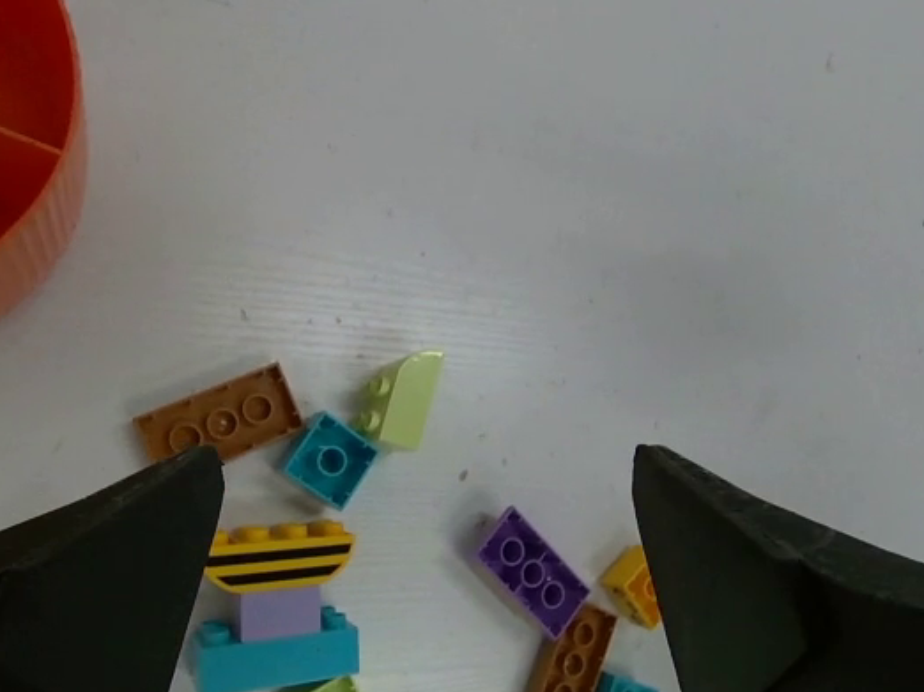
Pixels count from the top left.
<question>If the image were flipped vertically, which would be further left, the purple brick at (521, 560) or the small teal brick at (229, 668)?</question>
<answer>The small teal brick</answer>
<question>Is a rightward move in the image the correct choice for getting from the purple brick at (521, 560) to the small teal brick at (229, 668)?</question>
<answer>No</answer>
